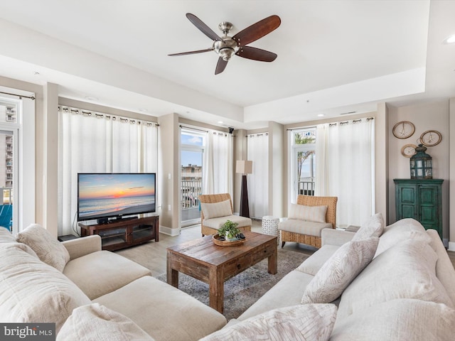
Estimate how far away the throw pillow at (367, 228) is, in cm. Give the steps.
Opposite edges: (354, 240), (381, 213)
Real size ~ 34.7 cm
Size in pixels = sqrt((381 - 354)**2 + (240 - 213)**2) = 38 px
Focal length ~ 230 px
Depth = focal length * real size / size in pixels = 230 * 34.7 / 38 = 210.0 cm
